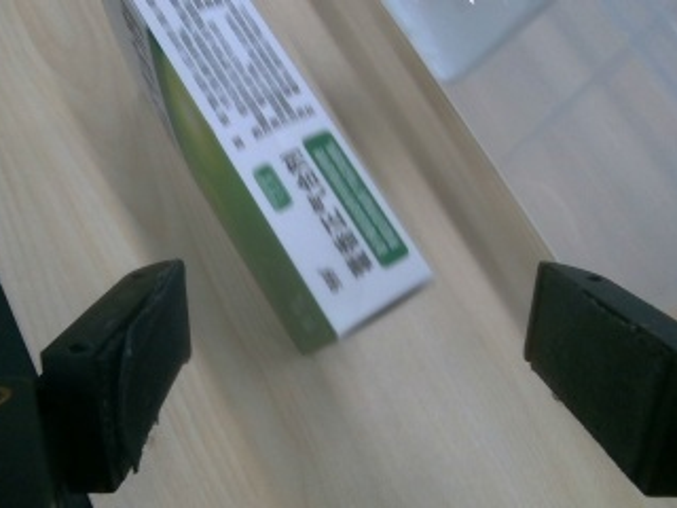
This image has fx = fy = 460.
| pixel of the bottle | Not in this picture. |
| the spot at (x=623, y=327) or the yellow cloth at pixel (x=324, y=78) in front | No yellow cloth visible. |
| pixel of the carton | (x=273, y=170) |
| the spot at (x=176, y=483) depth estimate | 16.4 centimetres. |
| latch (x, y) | Latch not found. |
